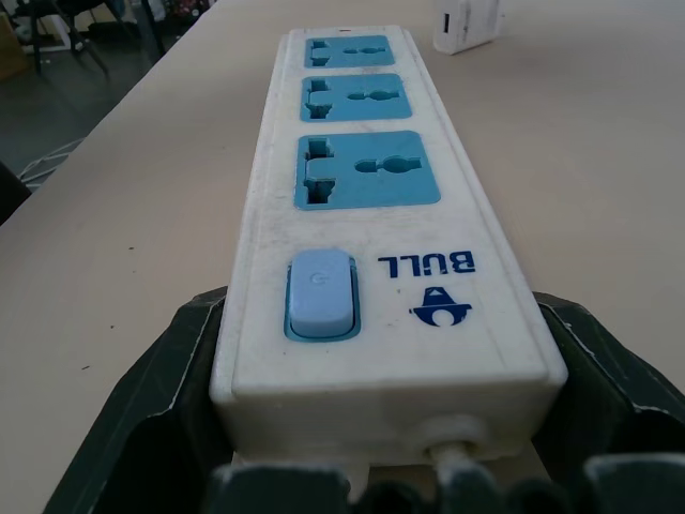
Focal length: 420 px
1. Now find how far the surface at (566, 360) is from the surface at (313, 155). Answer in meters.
Approximately 0.079 m.
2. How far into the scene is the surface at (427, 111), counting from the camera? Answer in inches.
Approximately 5.0 in.
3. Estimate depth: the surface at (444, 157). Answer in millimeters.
Approximately 107 mm.
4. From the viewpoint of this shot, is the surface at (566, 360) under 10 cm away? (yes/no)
Yes.
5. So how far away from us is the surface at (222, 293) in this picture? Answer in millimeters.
Approximately 85 mm.
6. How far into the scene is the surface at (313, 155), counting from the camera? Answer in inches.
Approximately 4.6 in.
